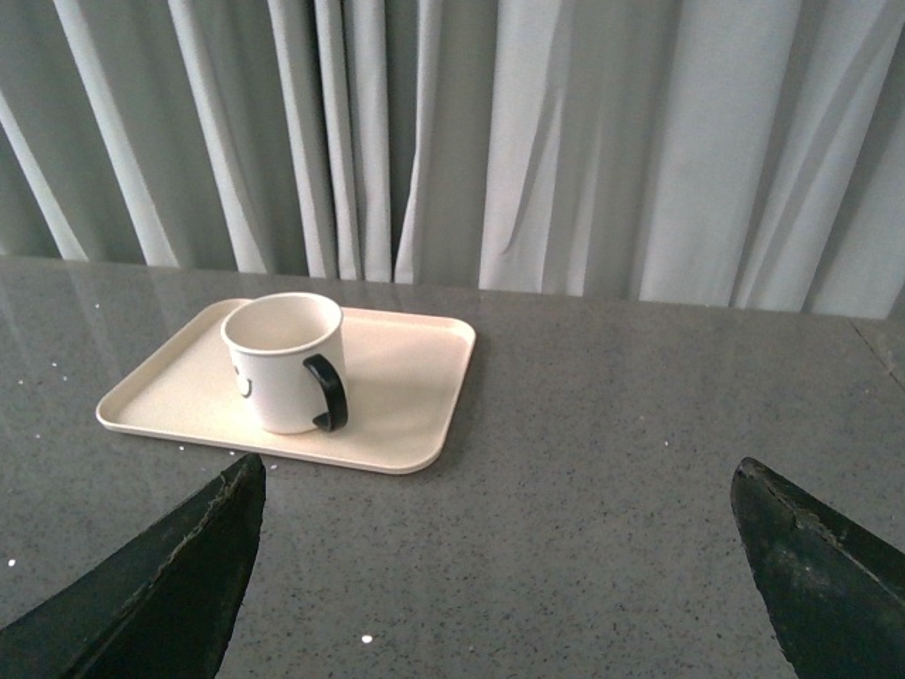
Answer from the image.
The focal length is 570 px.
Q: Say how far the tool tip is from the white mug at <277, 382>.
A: Approximately 35.8 cm.
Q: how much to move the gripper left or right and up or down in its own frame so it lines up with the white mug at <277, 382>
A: Left by 14.3 cm, down by 16.9 cm.
